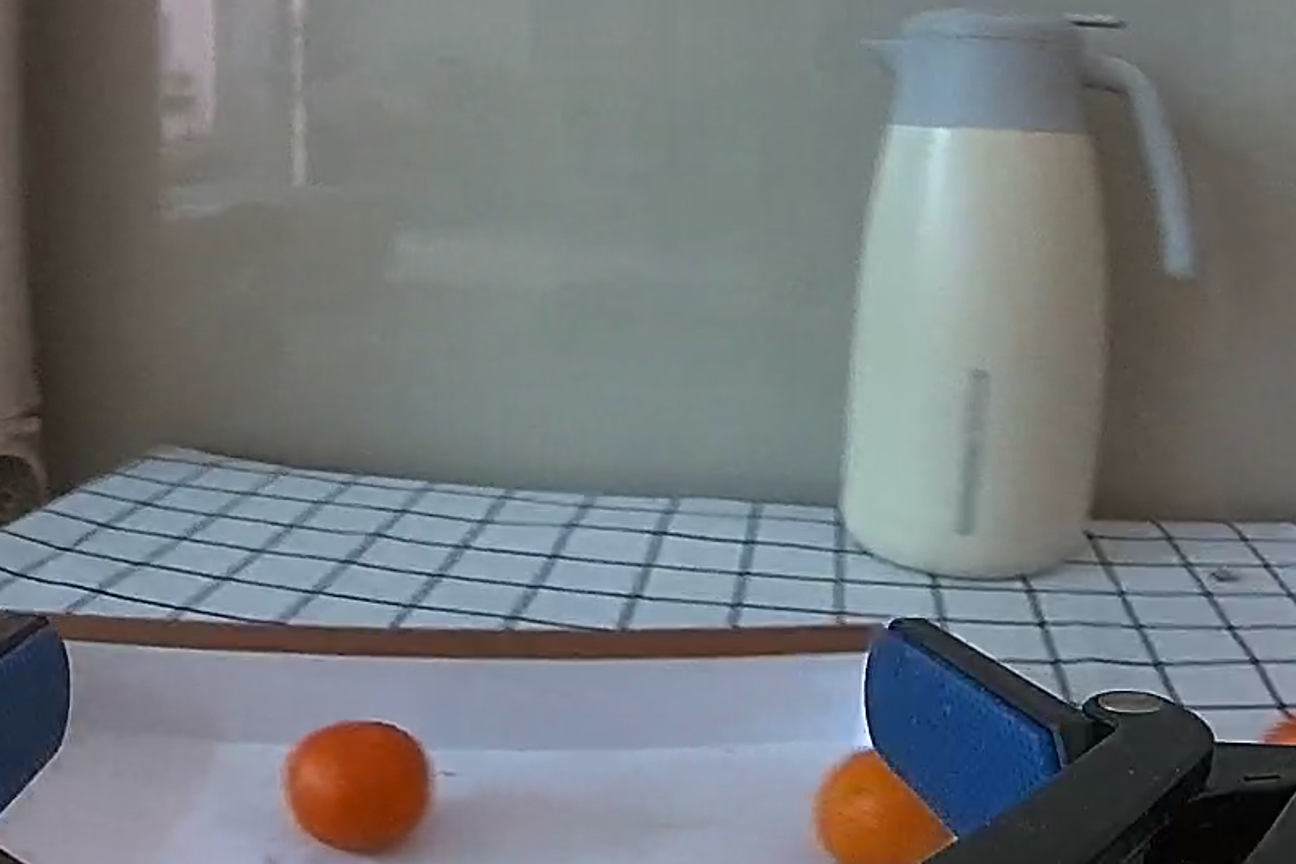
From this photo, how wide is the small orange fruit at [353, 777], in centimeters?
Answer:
About 4.1cm.
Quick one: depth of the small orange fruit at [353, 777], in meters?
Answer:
I'd say 0.325m.
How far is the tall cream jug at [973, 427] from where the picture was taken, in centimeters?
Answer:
52.5cm, roughly.
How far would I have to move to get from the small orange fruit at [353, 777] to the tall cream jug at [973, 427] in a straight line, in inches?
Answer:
approx 13.4in
